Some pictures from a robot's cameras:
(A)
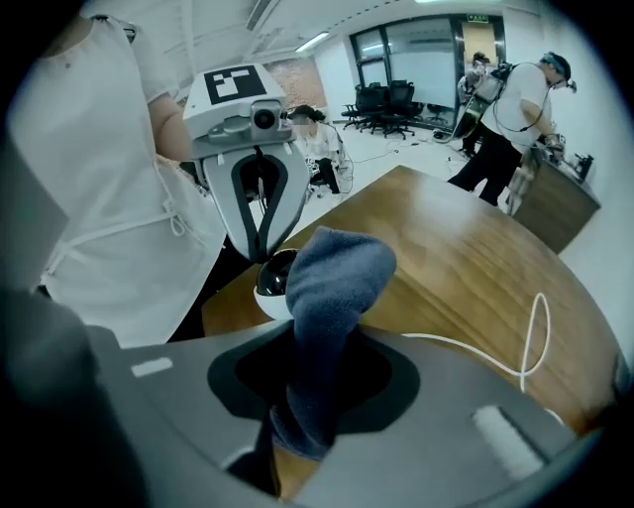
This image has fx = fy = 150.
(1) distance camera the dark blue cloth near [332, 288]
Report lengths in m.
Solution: 0.090
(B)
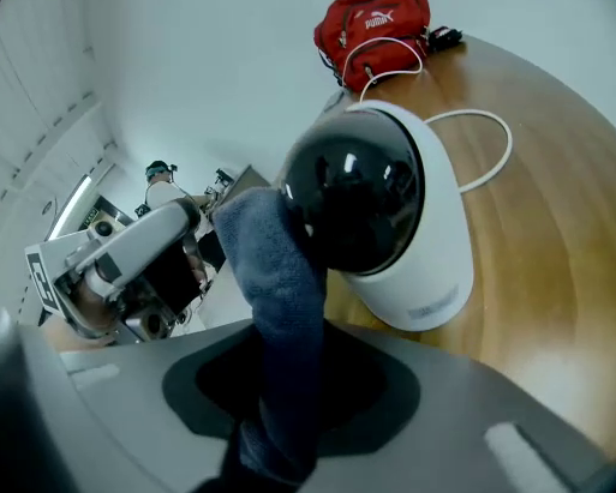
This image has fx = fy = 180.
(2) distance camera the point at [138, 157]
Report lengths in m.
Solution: 1.889
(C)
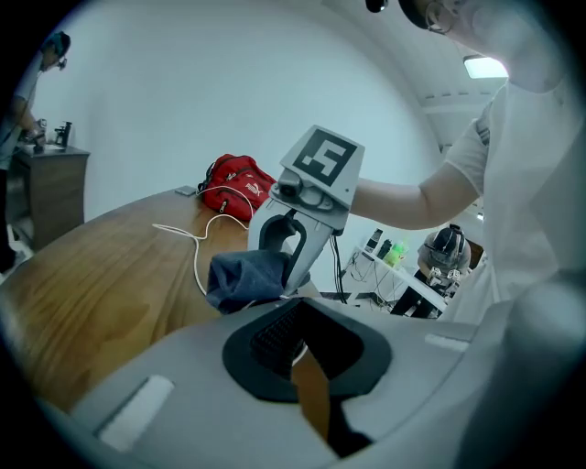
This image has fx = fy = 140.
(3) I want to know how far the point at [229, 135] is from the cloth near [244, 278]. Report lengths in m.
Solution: 0.869
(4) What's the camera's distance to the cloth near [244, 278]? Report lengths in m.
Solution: 0.104
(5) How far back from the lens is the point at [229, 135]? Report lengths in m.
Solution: 0.643
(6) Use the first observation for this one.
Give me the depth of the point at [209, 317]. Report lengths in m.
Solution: 0.243
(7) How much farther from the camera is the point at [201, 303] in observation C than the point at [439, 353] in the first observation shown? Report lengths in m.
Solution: 0.129
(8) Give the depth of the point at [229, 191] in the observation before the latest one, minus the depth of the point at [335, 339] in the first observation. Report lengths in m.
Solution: 1.210
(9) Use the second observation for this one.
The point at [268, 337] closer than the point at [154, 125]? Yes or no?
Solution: yes
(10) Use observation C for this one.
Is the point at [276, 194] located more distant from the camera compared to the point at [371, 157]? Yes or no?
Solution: no
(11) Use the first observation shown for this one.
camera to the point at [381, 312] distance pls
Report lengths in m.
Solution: 0.183
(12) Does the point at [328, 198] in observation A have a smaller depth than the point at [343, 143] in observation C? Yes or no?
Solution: no
